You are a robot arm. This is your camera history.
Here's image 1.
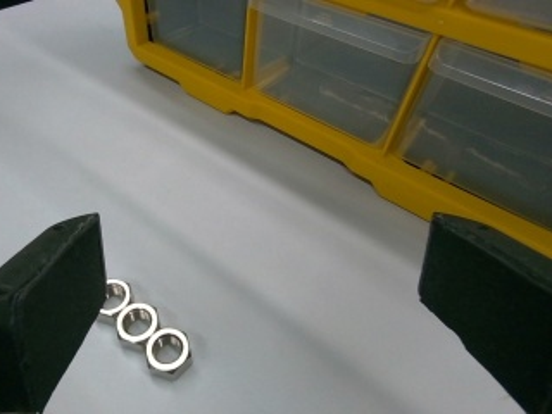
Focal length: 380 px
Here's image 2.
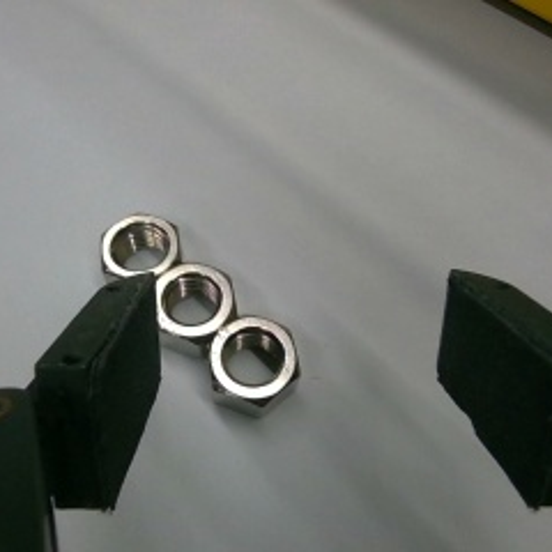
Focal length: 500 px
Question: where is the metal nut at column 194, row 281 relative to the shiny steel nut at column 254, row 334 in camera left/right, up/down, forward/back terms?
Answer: Left 1.6 cm, up 1.3 cm, forward 0.7 cm

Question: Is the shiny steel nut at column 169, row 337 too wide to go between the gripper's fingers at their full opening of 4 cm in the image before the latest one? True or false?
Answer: False

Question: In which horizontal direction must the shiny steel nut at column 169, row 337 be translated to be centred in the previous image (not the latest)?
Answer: Right

